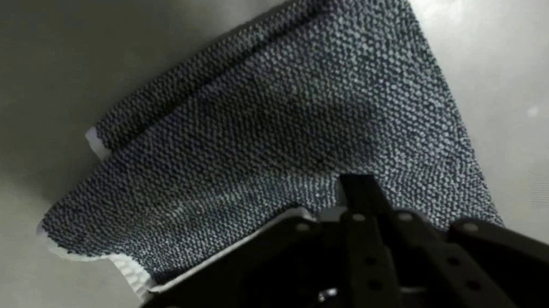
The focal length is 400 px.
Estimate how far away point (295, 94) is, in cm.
20.7
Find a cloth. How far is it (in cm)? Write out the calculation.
Location: (313, 99)
Endpoints: (70, 257), (448, 88)
Apparent span = sqrt((448 - 70)^2 + (257 - 88)^2) = 414 px
Real span: about 22.7 cm
Distance = focal length * real span / apparent span = 400 * 22.7 / 414 = 21.9 cm
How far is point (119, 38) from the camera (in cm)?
21.5
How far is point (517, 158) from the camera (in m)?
0.25
